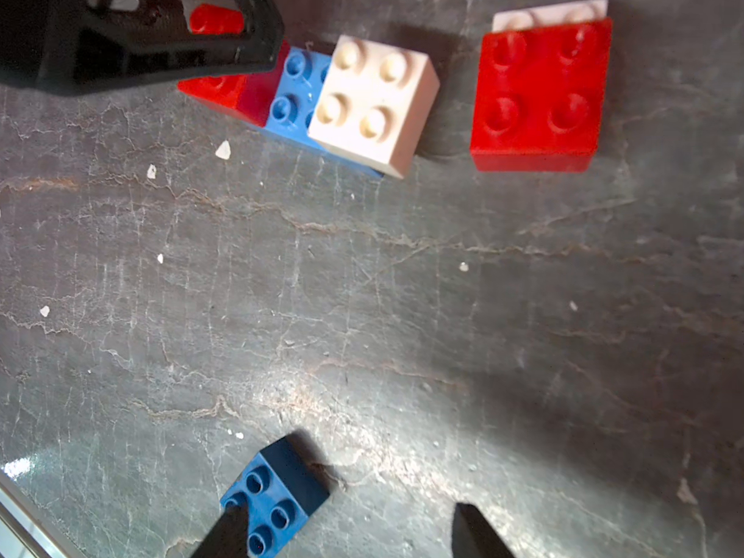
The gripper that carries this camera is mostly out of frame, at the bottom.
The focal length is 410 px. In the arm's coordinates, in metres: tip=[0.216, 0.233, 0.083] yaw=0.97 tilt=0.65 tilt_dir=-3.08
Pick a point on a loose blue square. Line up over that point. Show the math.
Loose blue square: pixel (275, 498)
Spot straight below the gripper: (426, 445)
Error right in the picture ≈ -0.057 m
Error up in the picture ≈ -0.022 m
Picture right, in the arm's axes = (cos(yaw), sin(yaw)) = (cos(0.97), sin(0.97)) = (0.565, 0.825)
Picture up, in the arm's axes = (-sin(yaw), cos(yaw)) = (-0.825, 0.565)
Move = error right × picture right + error up × picture up = -0.057 × (0.565, 0.825) + (-0.022) × (-0.825, 0.565) = (-0.014, -0.059) m
Goal = tip + move = (0.216, 0.233) + (-0.014, -0.059) = (0.202, 0.174) m
Distance to move = √((-0.014)² + (-0.059)²) = 0.061 m
Lined up before moving (within 0.02 m)? 0.061 ≥ 0.02, so no
